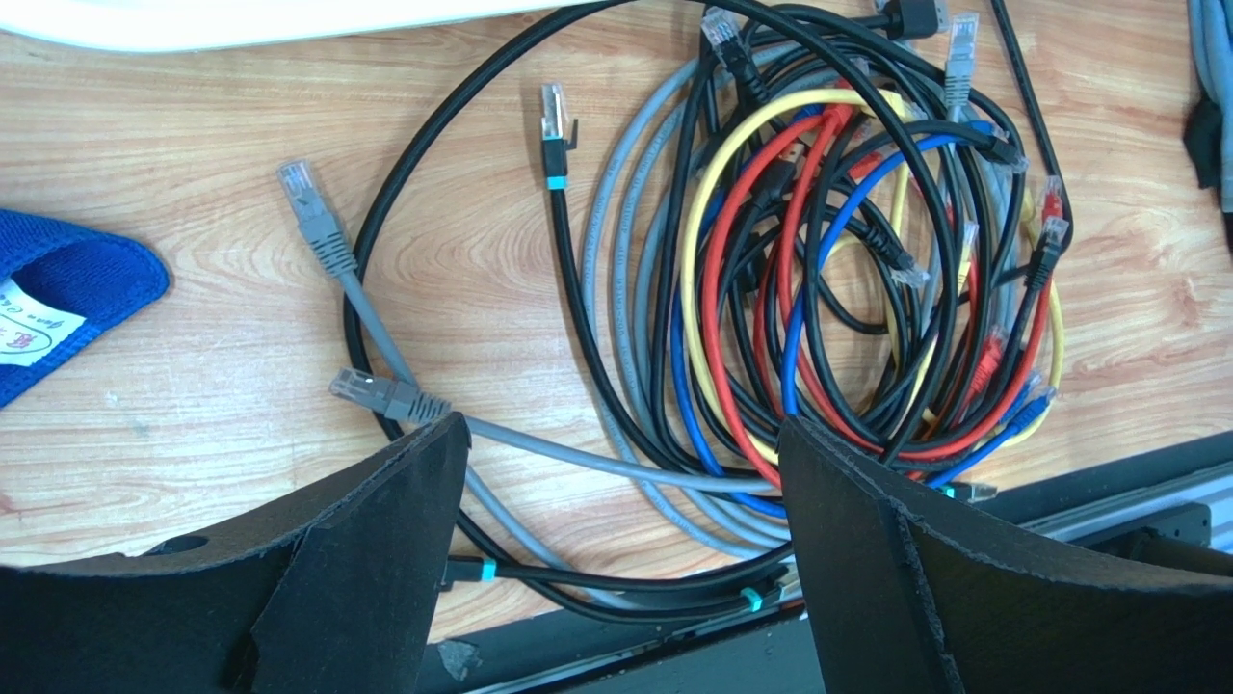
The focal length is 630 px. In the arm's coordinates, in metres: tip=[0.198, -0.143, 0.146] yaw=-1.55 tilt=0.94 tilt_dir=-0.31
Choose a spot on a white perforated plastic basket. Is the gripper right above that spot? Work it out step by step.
White perforated plastic basket: at (79, 30)
Spot straight below the gripper: (497, 391)
Offset right in the picture ≈ -0.120 m
Offset up in the picture ≈ 0.097 m
Picture right, in the arm's axes = (cos(yaw), sin(yaw)) = (cos(-1.55), sin(-1.55)) = (0.021, -1.000)
Picture up, in the arm's axes = (-sin(yaw), cos(yaw)) = (1.000, 0.021)
Move = offset right × picture right + offset up × picture up = -0.120 × (0.021, -1.000) + 0.097 × (1.000, 0.021) = (0.094, 0.122) m
Target = tip + move = (0.198, -0.143) + (0.094, 0.122) = (0.292, -0.021) m
Length of the move = √(0.094² + 0.122²) = 0.154 m
Lined up (within 0.02 m)? 0.154 ≥ 0.02, so no
